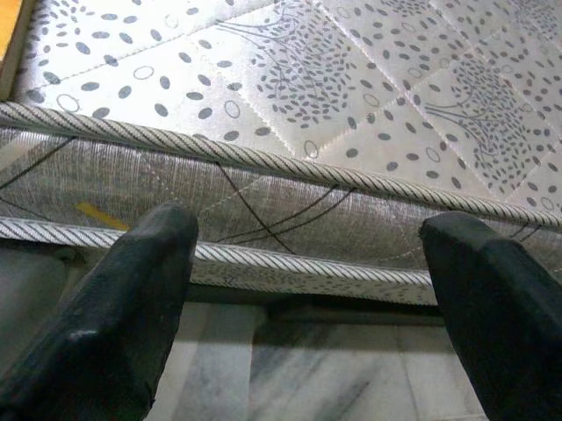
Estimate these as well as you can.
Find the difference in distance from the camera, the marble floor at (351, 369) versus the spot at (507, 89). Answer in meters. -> 0.32 m
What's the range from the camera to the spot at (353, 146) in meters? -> 0.22 m
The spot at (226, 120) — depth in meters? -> 0.19 m
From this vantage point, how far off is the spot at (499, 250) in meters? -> 0.07 m
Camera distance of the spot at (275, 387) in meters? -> 0.56 m
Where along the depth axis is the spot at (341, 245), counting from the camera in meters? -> 0.23 m
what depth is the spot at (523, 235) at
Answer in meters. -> 0.25 m
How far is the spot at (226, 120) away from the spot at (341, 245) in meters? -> 0.11 m
